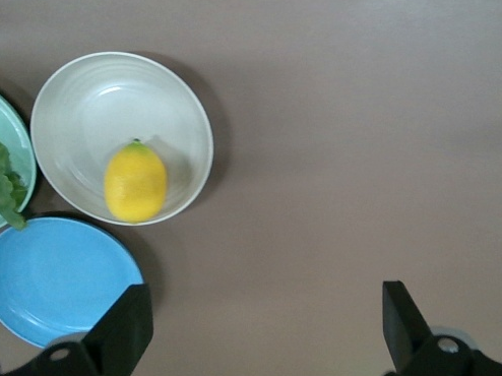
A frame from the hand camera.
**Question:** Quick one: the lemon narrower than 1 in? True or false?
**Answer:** false

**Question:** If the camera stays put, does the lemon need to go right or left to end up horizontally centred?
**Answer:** right

